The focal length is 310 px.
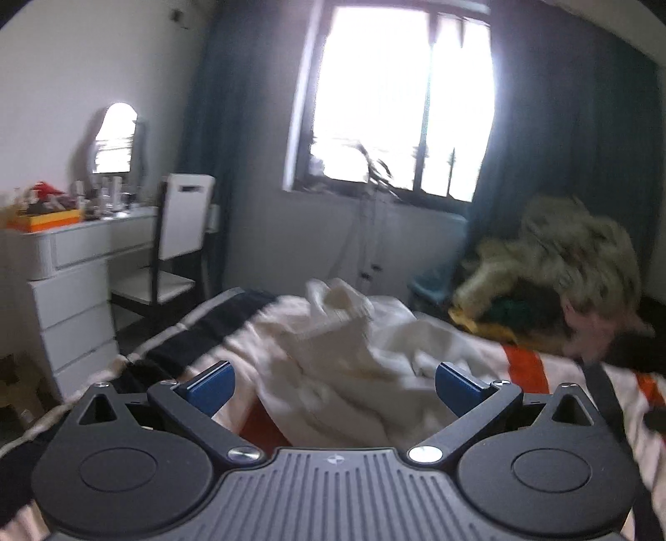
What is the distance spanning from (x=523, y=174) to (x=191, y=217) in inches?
65.97

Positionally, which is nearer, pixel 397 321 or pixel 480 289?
pixel 397 321

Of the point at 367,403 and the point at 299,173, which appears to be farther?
the point at 299,173

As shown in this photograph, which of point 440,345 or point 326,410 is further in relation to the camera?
point 440,345

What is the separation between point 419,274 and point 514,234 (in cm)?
57.9

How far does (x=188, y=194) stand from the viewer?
118.1cm

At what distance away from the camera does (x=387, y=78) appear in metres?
1.59

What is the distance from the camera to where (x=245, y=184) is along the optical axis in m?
1.81

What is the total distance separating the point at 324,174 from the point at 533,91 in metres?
1.39

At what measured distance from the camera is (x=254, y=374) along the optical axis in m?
0.44

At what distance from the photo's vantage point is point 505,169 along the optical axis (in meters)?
1.38

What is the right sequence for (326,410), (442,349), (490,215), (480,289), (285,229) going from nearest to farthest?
1. (326,410)
2. (442,349)
3. (480,289)
4. (490,215)
5. (285,229)

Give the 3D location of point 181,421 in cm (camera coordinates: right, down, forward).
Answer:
(-4.2, 3.5, 7.0)

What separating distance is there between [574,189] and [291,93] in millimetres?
1781

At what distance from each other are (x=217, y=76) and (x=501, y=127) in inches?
68.32

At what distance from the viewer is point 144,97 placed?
128.0 centimetres

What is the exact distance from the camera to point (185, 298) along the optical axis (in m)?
1.45

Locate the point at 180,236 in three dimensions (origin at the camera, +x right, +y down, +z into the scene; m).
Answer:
(-0.685, -0.234, 1.228)

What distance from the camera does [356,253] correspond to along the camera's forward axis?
1616 mm

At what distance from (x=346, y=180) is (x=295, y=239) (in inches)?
18.43

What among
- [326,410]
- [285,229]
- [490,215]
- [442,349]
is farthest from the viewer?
[285,229]

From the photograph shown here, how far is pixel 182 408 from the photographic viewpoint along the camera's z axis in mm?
77

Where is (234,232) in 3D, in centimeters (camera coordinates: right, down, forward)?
(-65.1, -36.5, 188.1)
